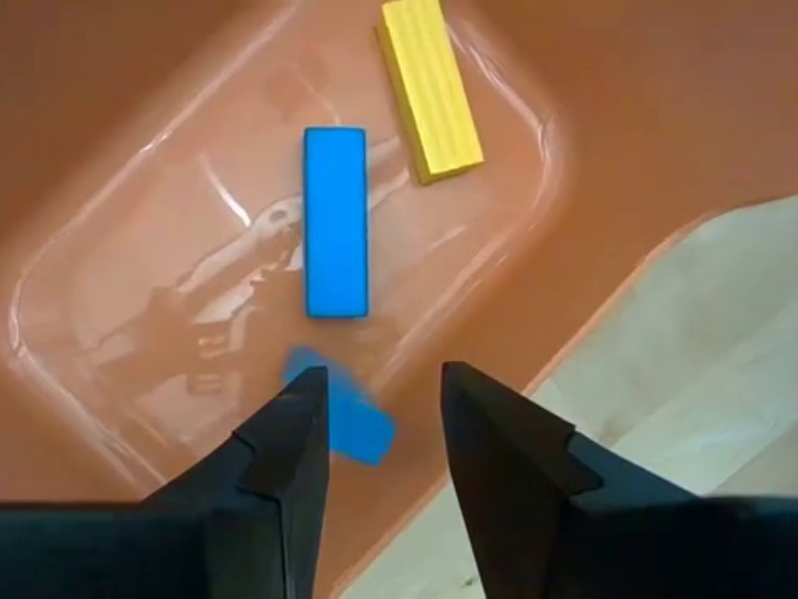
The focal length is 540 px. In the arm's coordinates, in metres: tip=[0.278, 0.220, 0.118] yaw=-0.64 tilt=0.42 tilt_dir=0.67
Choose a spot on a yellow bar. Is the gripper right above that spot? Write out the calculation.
Yellow bar: at (419, 57)
Where the gripper would land: (322, 364)
Gap right in the picture ≈ 0.037 m
Gap up in the picture ≈ 0.125 m
Picture right, in the arm's axes = (cos(yaw), sin(yaw)) = (cos(-0.64), sin(-0.64)) = (0.802, -0.597)
Picture up, in the arm's axes = (-sin(yaw), cos(yaw)) = (0.597, 0.802)
Move = gap right × picture right + gap up × picture up = 0.037 × (0.802, -0.597) + 0.125 × (0.597, 0.802) = (0.104, 0.078) m
Goal = tip + move = (0.278, 0.220) + (0.104, 0.078) = (0.382, 0.298) m
Length of the move = √(0.104² + 0.078²) = 0.130 m
Lined up (within 0.02 m)? 0.130 ≥ 0.02, so no
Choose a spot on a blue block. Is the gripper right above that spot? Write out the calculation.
Blue block: at (334, 143)
Where the gripper would land: (322, 364)
Gap right in the picture ≈ 0.002 m
Gap up in the picture ≈ 0.088 m
Picture right, in the arm's axes = (cos(yaw), sin(yaw)) = (cos(-0.64), sin(-0.64)) = (0.802, -0.597)
Picture up, in the arm's axes = (-sin(yaw), cos(yaw)) = (0.597, 0.802)
Move = gap right × picture right + gap up × picture up = 0.002 × (0.802, -0.597) + 0.088 × (0.597, 0.802) = (0.054, 0.069) m
Goal = tip + move = (0.278, 0.220) + (0.054, 0.069) = (0.332, 0.289) m
Length of the move = √(0.054² + 0.069²) = 0.088 m
Lined up (within 0.02 m)? 0.088 ≥ 0.02, so no
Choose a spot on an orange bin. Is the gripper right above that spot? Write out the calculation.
Orange bin: at (50, 293)
Where the gripper would land: (322, 364)
Gap right in the picture ≈ -0.111 m
Gap up in the picture ≈ 0.028 m
Picture right, in the arm's axes = (cos(yaw), sin(yaw)) = (cos(-0.64), sin(-0.64)) = (0.802, -0.597)
Picture up, in the arm's axes = (-sin(yaw), cos(yaw)) = (0.597, 0.802)
Move = gap right × picture right + gap up × picture up = -0.111 × (0.802, -0.597) + 0.028 × (0.597, 0.802) = (-0.072, 0.089) m
Goal = tip + move = (0.278, 0.220) + (-0.072, 0.089) = (0.206, 0.309) m
Length of the move = √((-0.072)² + 0.089²) = 0.114 m
Lined up (within 0.02 m)? 0.114 ≥ 0.02, so no
